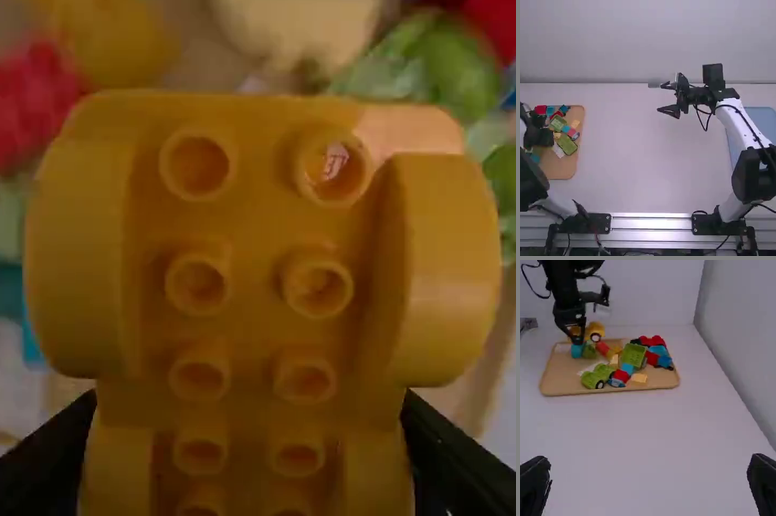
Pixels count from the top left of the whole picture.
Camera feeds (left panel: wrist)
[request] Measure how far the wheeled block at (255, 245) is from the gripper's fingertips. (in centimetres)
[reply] Approximately 5.2 cm.
